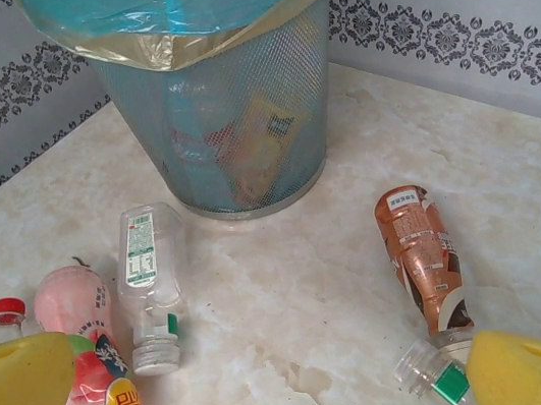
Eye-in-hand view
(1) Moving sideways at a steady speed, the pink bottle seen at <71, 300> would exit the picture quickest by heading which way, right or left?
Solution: left
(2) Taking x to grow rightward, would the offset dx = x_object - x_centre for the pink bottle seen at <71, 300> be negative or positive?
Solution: negative
